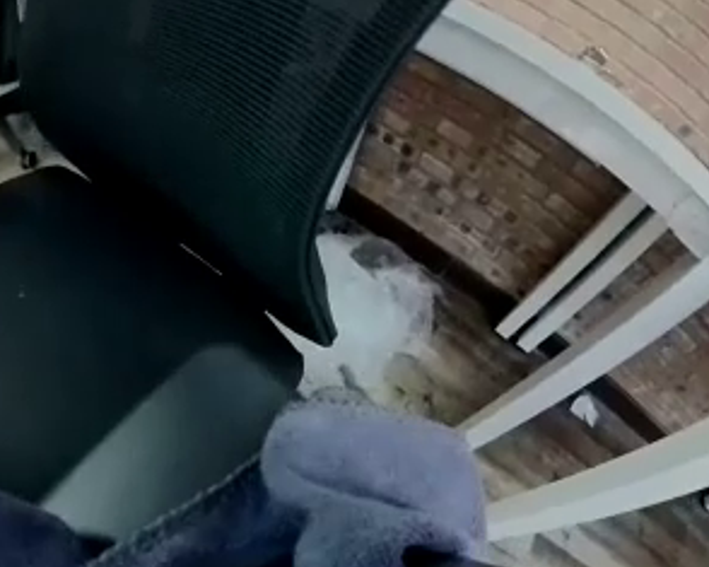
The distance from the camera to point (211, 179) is 10.8 in.
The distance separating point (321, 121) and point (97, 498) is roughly 12.0 in.
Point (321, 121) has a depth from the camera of 8.3 in.
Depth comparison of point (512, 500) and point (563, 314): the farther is point (563, 314).
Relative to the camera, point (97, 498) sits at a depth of 8.1 in.
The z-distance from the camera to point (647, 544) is 30.2 in.
